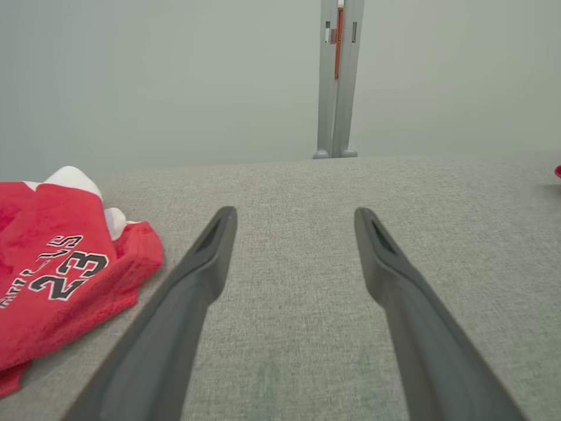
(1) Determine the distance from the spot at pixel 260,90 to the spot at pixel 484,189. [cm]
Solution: 45.6 centimetres.
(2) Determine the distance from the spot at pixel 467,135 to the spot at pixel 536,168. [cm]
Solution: 41.8 centimetres.
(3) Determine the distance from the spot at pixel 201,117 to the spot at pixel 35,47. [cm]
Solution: 32.3 centimetres.
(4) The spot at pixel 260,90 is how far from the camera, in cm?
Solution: 58.3 centimetres.
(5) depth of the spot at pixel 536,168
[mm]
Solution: 309 millimetres.
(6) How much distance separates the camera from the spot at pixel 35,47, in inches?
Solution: 20.0 inches.
